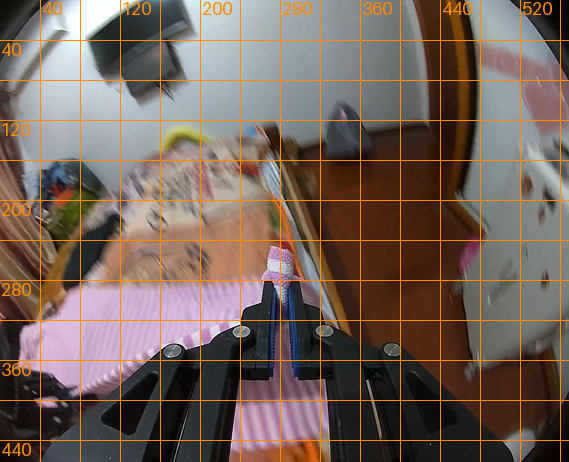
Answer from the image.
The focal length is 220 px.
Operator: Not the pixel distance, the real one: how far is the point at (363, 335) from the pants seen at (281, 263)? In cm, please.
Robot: 68.7
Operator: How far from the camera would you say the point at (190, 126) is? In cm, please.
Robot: 136.1
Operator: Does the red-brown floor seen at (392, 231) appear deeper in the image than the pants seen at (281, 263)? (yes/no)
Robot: yes
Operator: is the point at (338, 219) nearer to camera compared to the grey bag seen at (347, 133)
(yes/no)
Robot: yes
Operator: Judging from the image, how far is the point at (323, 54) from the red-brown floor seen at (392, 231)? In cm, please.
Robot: 127.0
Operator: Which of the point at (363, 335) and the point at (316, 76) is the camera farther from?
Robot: point at (316, 76)
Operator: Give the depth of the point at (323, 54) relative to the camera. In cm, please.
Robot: 111.9
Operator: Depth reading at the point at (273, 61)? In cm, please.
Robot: 113.0
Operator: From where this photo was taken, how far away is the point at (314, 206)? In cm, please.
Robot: 116.9
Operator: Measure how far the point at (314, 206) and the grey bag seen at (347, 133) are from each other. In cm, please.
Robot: 58.6
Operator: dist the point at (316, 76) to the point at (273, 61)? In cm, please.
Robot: 31.6
